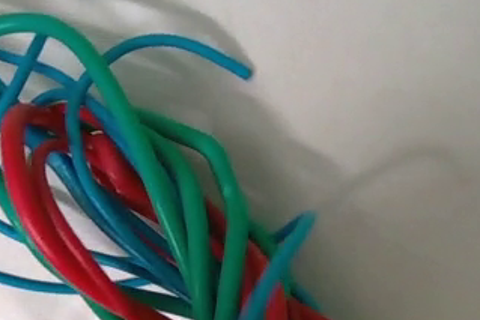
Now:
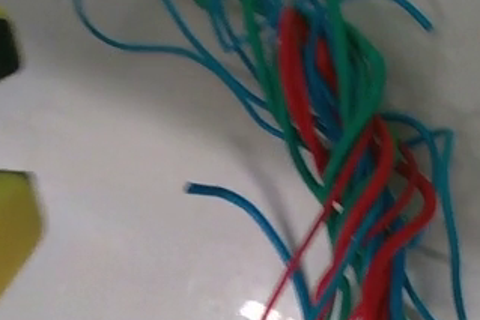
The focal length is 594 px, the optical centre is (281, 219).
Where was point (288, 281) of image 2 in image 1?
out of view
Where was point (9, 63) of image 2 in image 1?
moved
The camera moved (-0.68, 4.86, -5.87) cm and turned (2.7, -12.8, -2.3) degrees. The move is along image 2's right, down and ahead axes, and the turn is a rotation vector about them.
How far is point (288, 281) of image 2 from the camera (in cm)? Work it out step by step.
Match in image 1: out of view, so can't triangulate
Depth ~ 17.5 cm
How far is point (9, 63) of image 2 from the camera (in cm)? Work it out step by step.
Match in image 1: it moved, so can't triangulate
Depth ~ 14.0 cm
